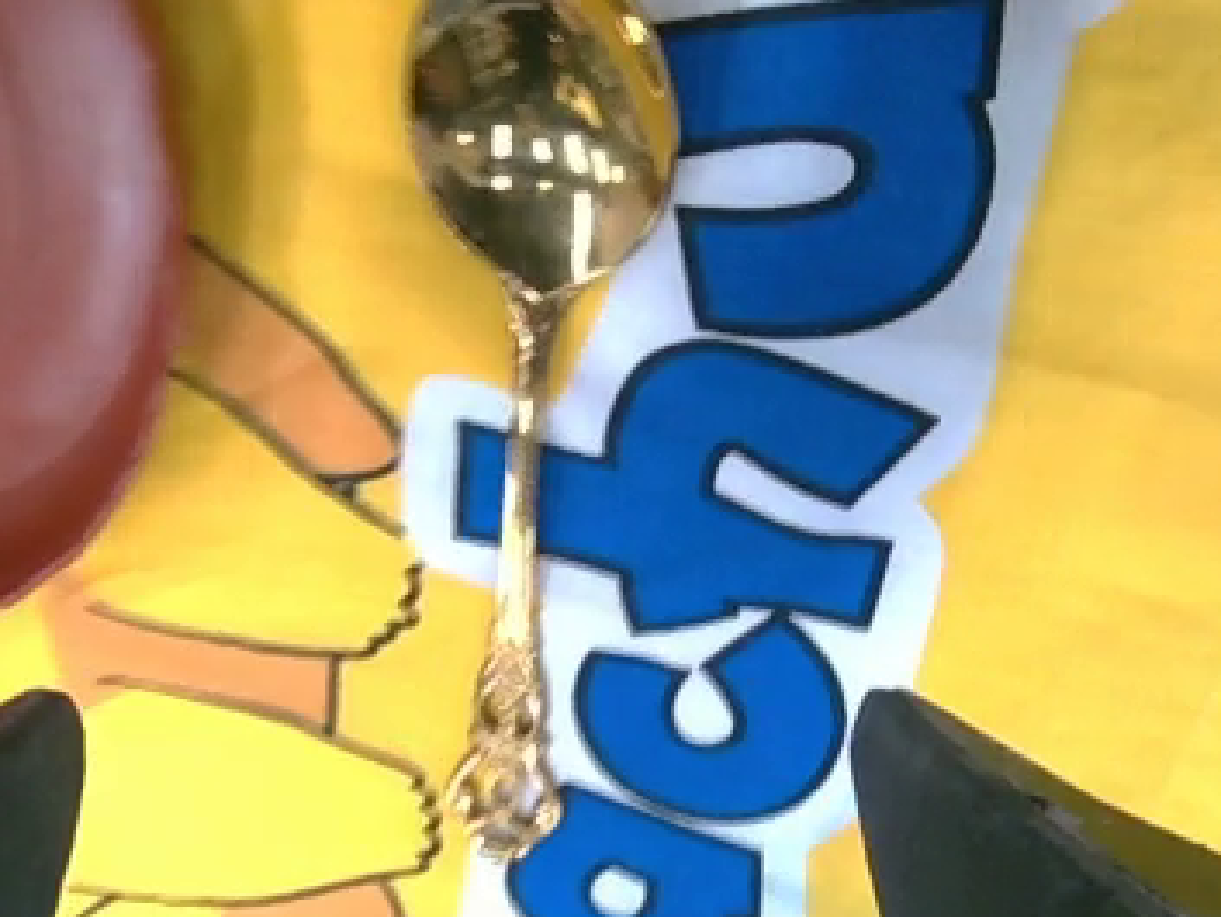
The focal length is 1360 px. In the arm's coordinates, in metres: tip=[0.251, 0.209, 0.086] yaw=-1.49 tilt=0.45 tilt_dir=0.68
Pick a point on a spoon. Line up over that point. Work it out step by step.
Spoon: at (541, 95)
Spot straight below the gripper: (583, 461)
Error right in the image ≈ -0.001 m
Error up in the image ≈ 0.058 m
Image right, in the arm's axes = (cos(yaw), sin(yaw)) = (cos(-1.49), sin(-1.49)) = (0.081, -0.997)
Image up, in the arm's axes = (-sin(yaw), cos(yaw)) = (0.997, 0.081)
Move = error right · image right + error up · image up = -0.001 · (0.081, -0.997) + 0.058 · (0.997, 0.081) = (0.058, 0.006) m
Goal = tip + move = (0.251, 0.209) + (0.058, 0.006) = (0.309, 0.215) m
Length of the move = √(0.058² + 0.006²) = 0.058 m
Already lined up (within 0.02 m)? 0.058 ≥ 0.02, so no
